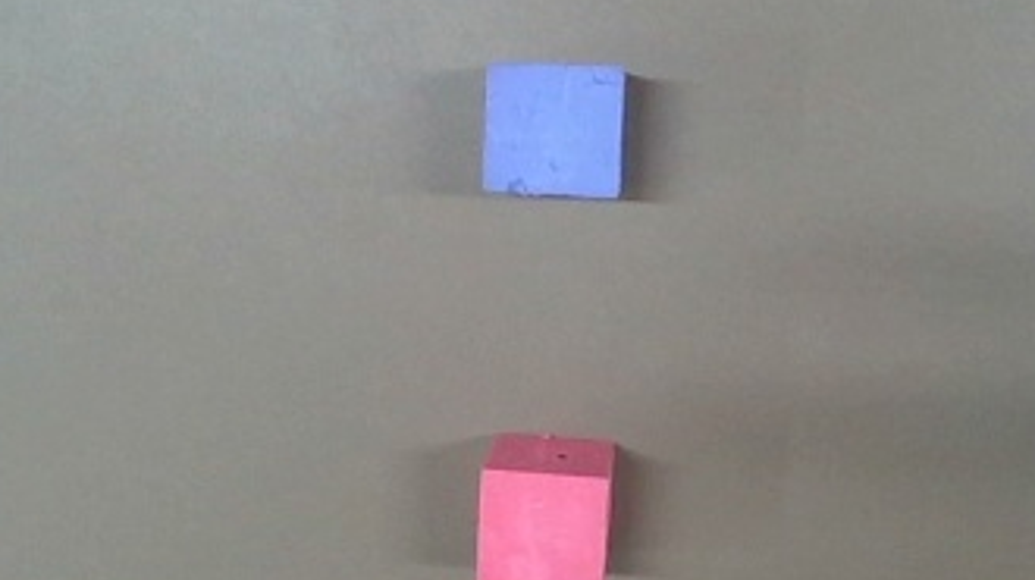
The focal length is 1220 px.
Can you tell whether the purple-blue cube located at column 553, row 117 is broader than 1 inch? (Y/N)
Y
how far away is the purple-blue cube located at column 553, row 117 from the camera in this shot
21.5 inches
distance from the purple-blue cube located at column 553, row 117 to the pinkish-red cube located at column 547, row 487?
6.7 inches
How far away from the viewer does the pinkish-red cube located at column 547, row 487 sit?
22.3 inches
